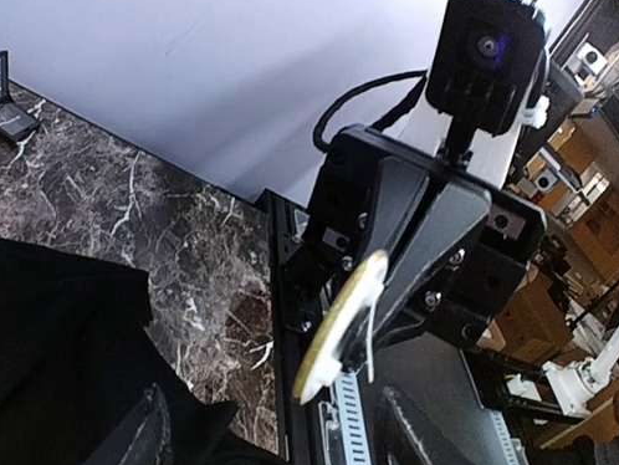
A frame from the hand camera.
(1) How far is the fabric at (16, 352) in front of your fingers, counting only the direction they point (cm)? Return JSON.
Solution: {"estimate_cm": 13.8}
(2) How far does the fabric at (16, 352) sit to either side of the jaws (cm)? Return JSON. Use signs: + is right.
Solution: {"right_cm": -19.9}
